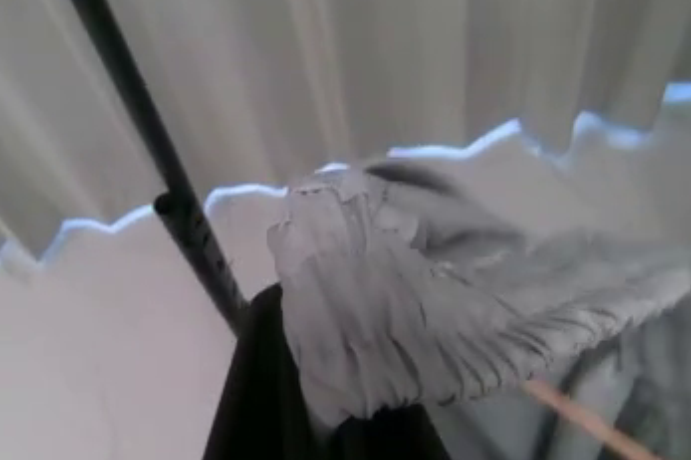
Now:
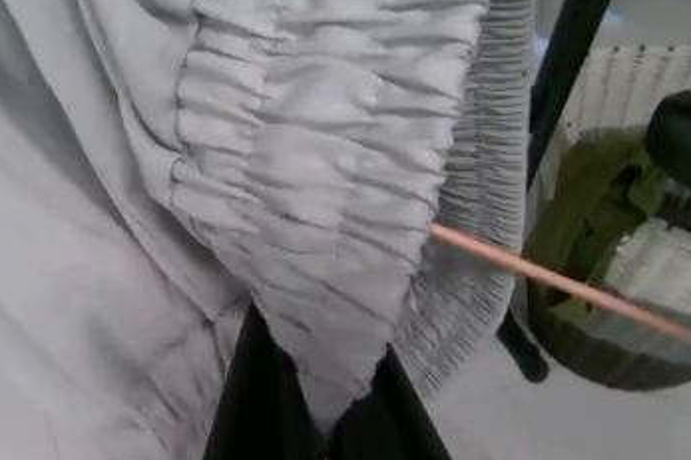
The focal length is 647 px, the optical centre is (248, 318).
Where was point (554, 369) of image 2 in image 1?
out of view
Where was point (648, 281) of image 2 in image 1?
out of view
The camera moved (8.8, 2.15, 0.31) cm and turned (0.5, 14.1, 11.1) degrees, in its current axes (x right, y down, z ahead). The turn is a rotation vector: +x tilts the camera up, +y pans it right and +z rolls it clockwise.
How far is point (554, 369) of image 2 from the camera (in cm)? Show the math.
Match in image 1: out of view, so can't triangulate
Estimated depth ≈ 117.3 cm
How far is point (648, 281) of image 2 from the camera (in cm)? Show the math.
Match in image 1: out of view, so can't triangulate
Estimated depth ≈ 83.3 cm
